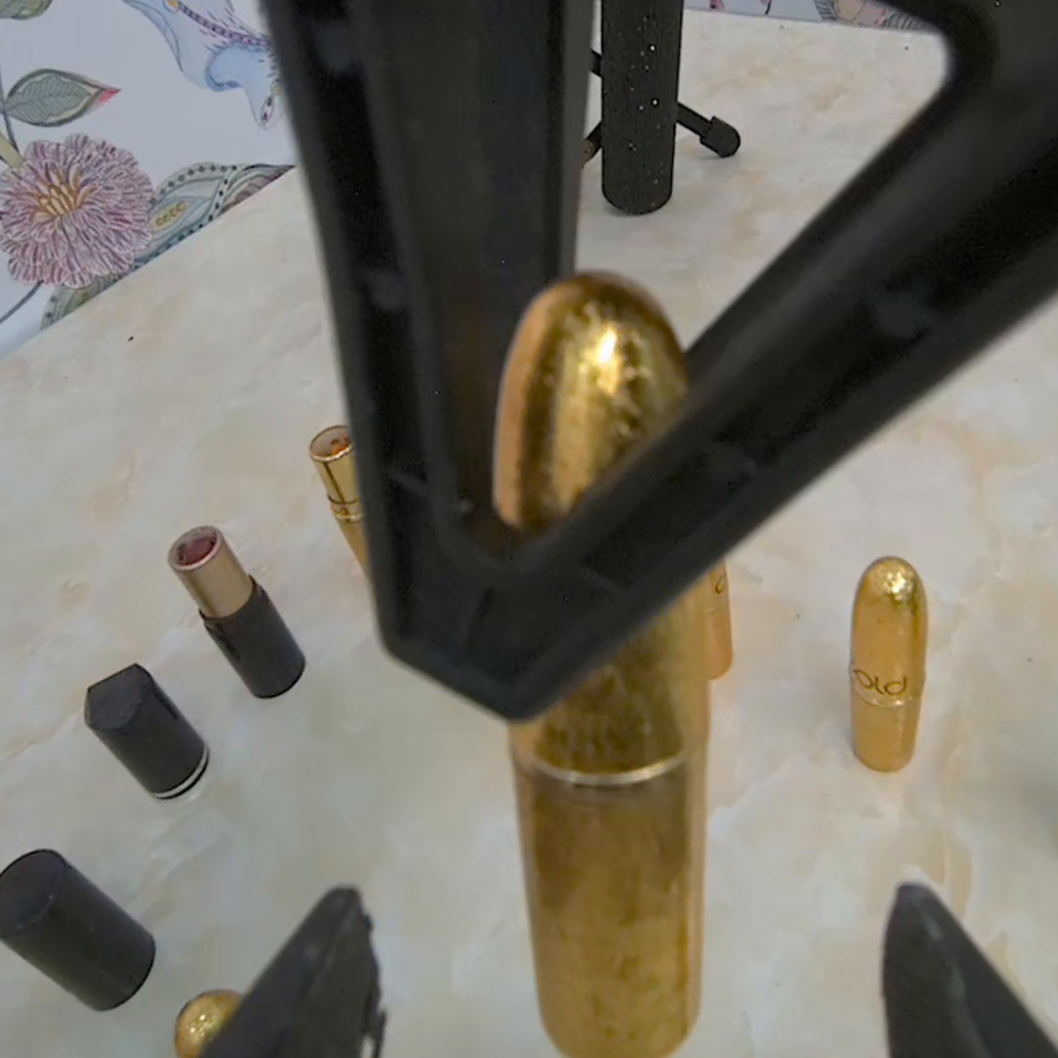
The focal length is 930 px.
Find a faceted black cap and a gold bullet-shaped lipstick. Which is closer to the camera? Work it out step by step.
Faceted black cap: pixel (144, 730), depth ≈ 27.7 cm
Gold bullet-shaped lipstick: pixel (889, 621), depth ≈ 22.6 cm
Depths: 22.6 < 27.7
Answer: gold bullet-shaped lipstick
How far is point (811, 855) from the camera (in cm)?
25.2
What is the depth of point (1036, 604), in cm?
29.7
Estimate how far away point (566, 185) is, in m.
0.087
